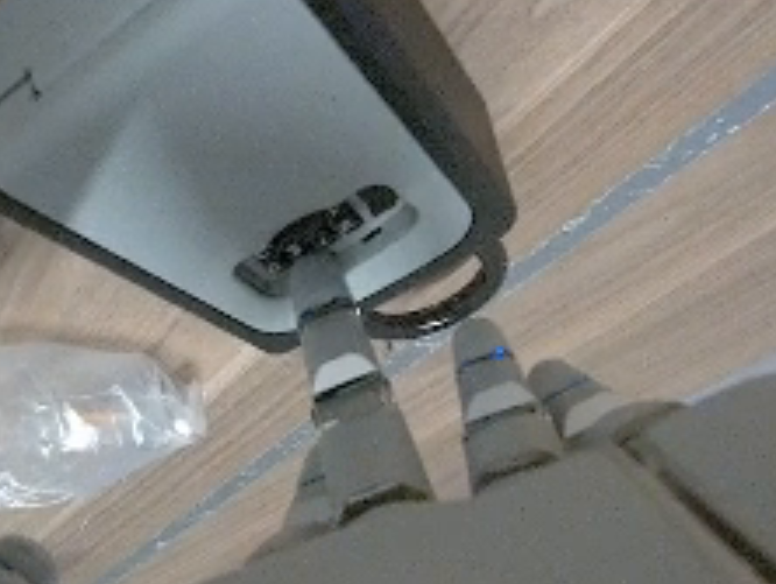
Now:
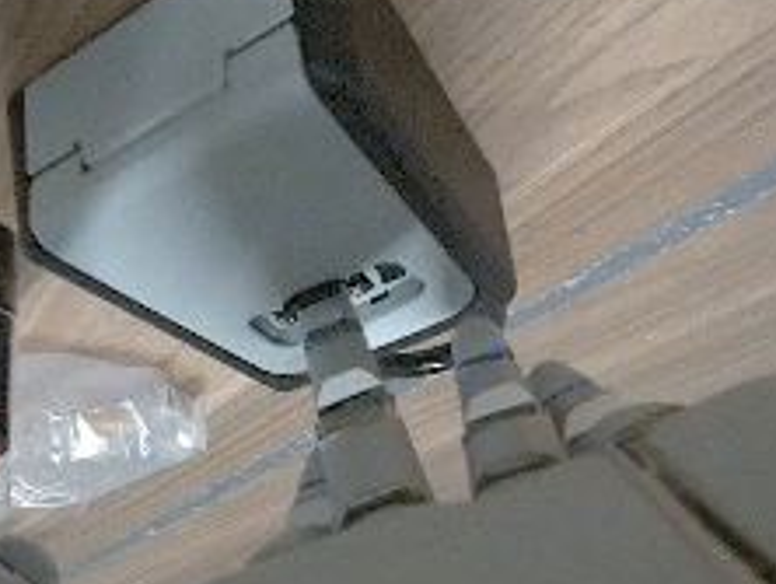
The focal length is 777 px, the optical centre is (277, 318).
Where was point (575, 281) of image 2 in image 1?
[576, 223]
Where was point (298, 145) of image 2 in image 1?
[264, 37]
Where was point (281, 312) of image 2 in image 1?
[265, 258]
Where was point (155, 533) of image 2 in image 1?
[165, 545]
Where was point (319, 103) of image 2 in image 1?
out of view
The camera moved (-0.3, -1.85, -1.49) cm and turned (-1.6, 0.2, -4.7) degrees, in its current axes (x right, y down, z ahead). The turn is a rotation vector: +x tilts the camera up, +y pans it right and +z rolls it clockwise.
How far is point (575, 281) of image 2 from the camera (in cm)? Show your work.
Same point in image 1: (576, 223)
Lens distortion: small, but non-square pixels can throw off triangulation
Depth by eye: about 30.7 cm
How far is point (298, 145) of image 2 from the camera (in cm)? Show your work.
Same point in image 1: (264, 37)
Lens distortion: small, but non-square pixels can throw off triangulation
Depth by eye: about 15.1 cm
